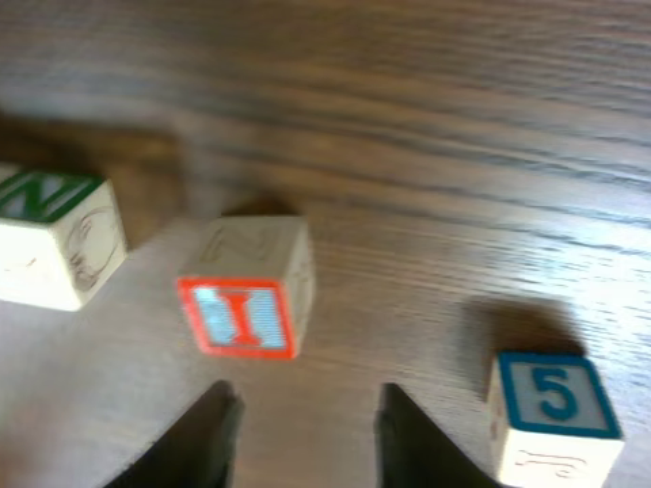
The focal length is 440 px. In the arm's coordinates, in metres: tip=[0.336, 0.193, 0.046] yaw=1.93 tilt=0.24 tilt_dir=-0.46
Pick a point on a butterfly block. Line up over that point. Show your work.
Butterfly block: at (246, 277)
Where the gripper would land: (335, 257)
Offset right in the image ≈ -0.020 m
Offset up in the image ≈ 0.011 m, ignoring height (the point only appears below the landing spot because of the viewpoint)
Image right, in the arm's axes = (cos(yaw), sin(yaw)) = (cos(1.93), sin(1.93)) = (-0.352, 0.936)
Image up, in the arm's axes = (-sin(yaw), cos(yaw)) = (-0.936, -0.352)
Move = offset right × image right + offset up × image up = -0.020 × (-0.352, 0.936) + 0.011 × (-0.936, -0.352) = (-0.003, -0.023) m
Target = tip + move = (0.336, 0.193) + (-0.003, -0.023) = (0.333, 0.170) m
Distance to move = √((-0.003)² + (-0.023)²) = 0.023 m
Lined up to begin with (within 0.02 m)? 0.023 ≥ 0.02, so no
